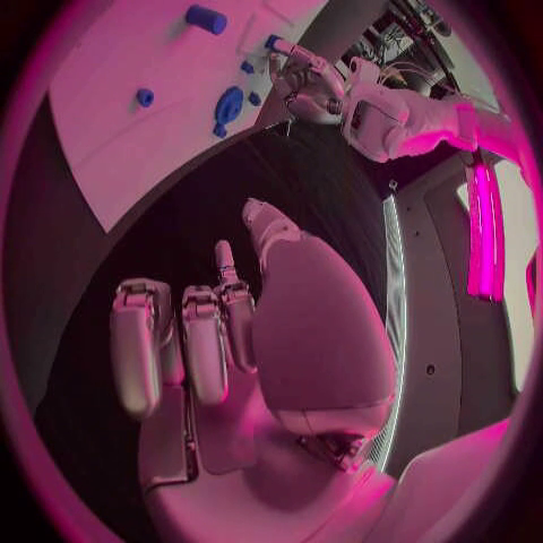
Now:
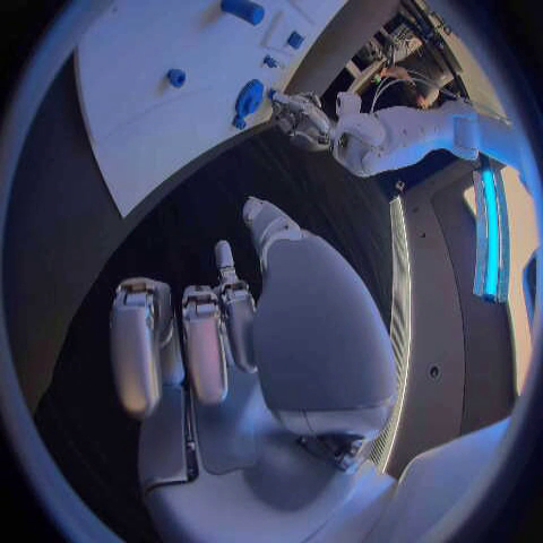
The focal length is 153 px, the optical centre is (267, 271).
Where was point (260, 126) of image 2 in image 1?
[243, 132]
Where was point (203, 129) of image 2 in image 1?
[182, 141]
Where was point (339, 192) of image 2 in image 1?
[332, 194]
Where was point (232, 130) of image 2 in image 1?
[213, 139]
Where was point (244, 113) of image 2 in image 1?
[225, 121]
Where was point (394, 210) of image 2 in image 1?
[387, 210]
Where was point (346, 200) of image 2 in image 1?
[339, 202]
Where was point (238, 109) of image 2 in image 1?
[217, 117]
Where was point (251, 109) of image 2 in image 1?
[231, 116]
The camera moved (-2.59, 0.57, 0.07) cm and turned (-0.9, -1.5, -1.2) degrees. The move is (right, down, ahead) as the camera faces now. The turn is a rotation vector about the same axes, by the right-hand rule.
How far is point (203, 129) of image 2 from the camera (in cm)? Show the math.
In image 1: (182, 141)
Lens distortion: too large to triangulate
Estimated depth ≈ 18.1 cm
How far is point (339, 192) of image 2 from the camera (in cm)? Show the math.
In image 1: (332, 194)
Lens distortion: too large to triangulate
Estimated depth ≈ 122.0 cm
